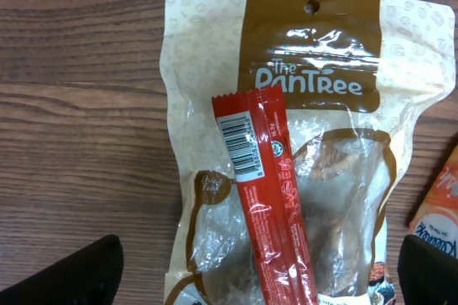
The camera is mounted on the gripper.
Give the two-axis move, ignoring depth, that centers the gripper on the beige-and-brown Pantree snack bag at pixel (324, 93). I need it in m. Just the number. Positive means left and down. -0.034, -0.039
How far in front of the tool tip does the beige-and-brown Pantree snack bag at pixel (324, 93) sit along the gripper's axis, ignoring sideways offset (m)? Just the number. 0.062
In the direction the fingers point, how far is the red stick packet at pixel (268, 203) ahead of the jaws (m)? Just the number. 0.041
